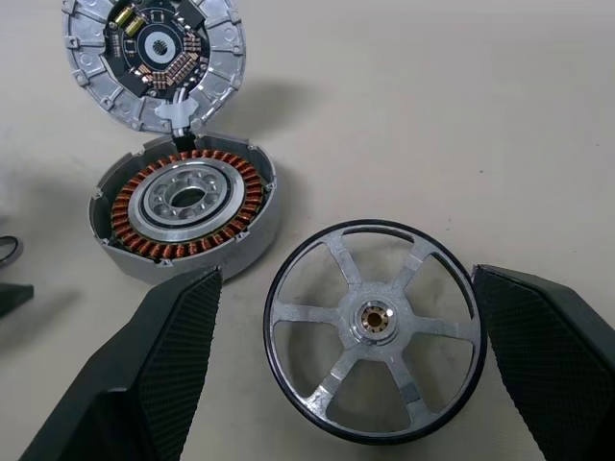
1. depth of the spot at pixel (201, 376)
It's about 0.087 m away.
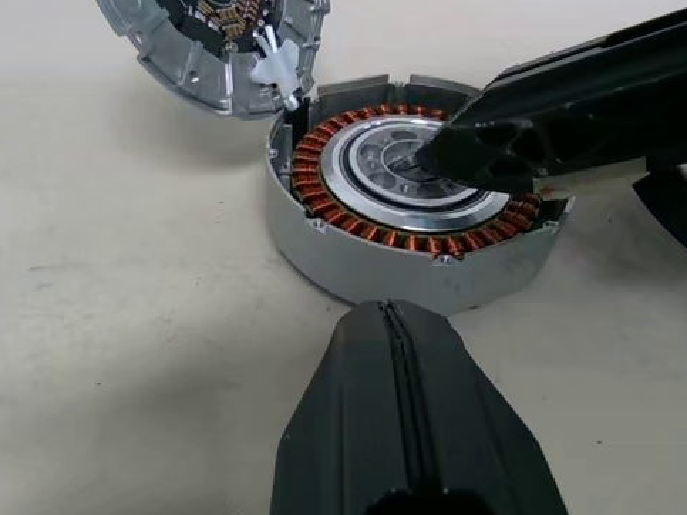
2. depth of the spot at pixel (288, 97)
It's about 0.181 m away.
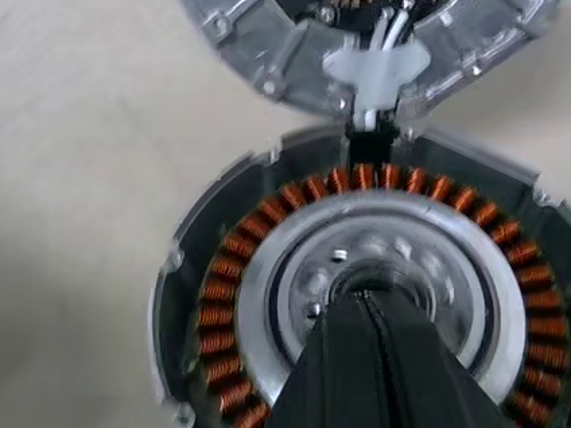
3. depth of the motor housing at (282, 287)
It's about 0.114 m away.
